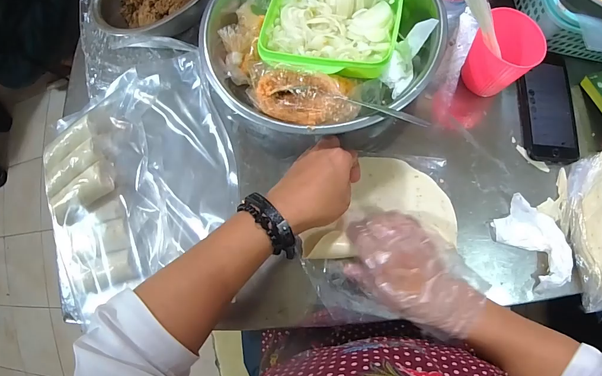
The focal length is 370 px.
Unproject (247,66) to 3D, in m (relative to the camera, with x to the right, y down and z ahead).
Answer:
(-0.063, -0.134, 0.388)

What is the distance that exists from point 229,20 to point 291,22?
8.7 centimetres

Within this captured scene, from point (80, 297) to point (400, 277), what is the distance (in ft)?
1.222

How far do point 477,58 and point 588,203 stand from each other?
0.746 ft

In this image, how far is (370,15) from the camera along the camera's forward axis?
38.8cm

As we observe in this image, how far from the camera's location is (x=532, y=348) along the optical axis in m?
0.276

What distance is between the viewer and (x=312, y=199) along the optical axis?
326mm

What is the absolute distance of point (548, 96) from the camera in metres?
0.381

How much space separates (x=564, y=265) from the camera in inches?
13.07

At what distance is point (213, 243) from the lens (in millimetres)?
298

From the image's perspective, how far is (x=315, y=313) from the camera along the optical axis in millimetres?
385

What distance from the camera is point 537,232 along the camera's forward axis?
1.163 feet

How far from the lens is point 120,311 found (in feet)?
0.831

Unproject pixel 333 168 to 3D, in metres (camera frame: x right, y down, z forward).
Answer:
(0.030, -0.018, 0.337)

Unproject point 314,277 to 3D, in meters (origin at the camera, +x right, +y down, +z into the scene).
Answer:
(0.013, 0.096, 0.384)
